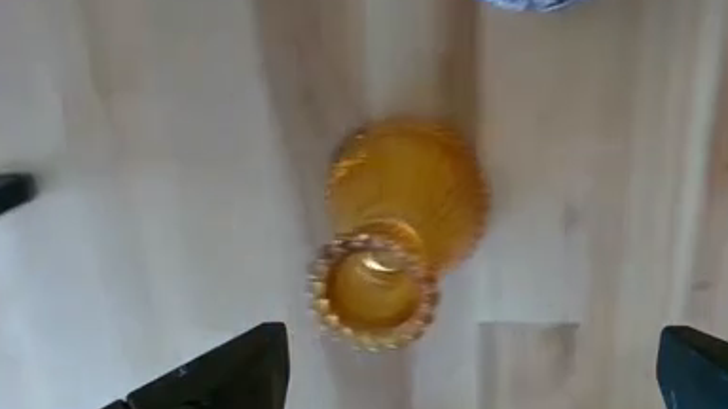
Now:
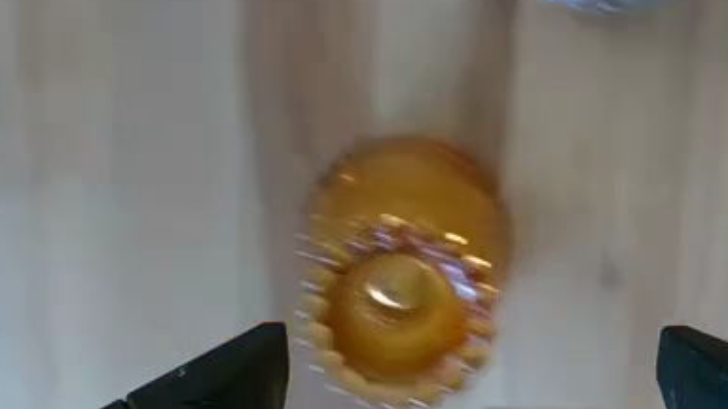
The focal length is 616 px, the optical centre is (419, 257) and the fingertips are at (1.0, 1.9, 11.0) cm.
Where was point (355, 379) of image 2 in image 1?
[350, 333]
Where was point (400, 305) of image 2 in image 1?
[387, 269]
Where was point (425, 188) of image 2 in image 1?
[410, 166]
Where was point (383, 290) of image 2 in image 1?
[372, 260]
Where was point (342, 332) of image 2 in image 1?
[338, 302]
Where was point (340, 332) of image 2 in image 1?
[336, 302]
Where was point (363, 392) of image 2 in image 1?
[358, 342]
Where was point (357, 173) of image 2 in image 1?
[363, 153]
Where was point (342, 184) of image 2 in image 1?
[353, 162]
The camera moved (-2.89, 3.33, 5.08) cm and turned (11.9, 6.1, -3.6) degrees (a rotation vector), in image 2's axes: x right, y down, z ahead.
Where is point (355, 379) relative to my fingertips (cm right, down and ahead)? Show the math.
Same point in image 1: (350, 333)
Lens distortion: small
Without the rotation = (350, 333) rotated by (-11.9, -6.1, 3.6) degrees = (268, 464)
Disparity in x = 268 - 355 = -87 px
Pixels from centre = 268 - 419 = -151 px
Depth = (focal length × move right - pixels from centre × move ahead) / disparity = (616 × (-2.89) - (-151) × 5.08) / (-87) = (-1780.24 - (-767.08)) / (-87) = -1013.16 / (-87) = 11.6 cm
Right of the camera = (x - centre x) × depth / focal length = (355 - 419) × 11.6 / 616 = -1.2 cm
Down from the camera = (y - centre y) × depth / focal length = (379 - 257) × 11.6 / 616 = 2.3 cm
From the fingertips = (right, down, depth) - fingertips = (-1.2, 2.3, 11.6) - (1.0, 1.9, 11.0) = (-2.2, 0.4, 0.6) cm
If I closed now, would that point be between the fingertips? maybe
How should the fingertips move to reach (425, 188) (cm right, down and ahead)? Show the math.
Same point in image 1: (410, 166)
Lens distortion: small
Without the rotation = (410, 166) rotated by (-11.9, -6.1, 3.6) degrees = (346, 292)
Disparity in y = 292 - 188 = 104 px
Pixels from centre = 292 - 257 = 35 px
Depth = (focal length × move down - pixels from centre × move ahead) / disparity = (616 × 3.33 - 35 × 5.08) / 104 = (2051.28 - 177.8) / 104 = 1873.48 / 104 = 18.0 cm
Right of the camera = (x - centre x) × depth / focal length = (425 - 419) × 18.0 / 616 = 0.2 cm
Down from the camera = (y - centre y) × depth / focal length = (188 - 257) × 18.0 / 616 = -2.0 cm
From the fingertips = (right, down, depth) - fingertips = (0.2, -2.0, 18.0) - (1.0, 1.9, 11.0) = (-0.8, -3.9, 7.0) cm
If I closed now, would that point be between the fingertips? no
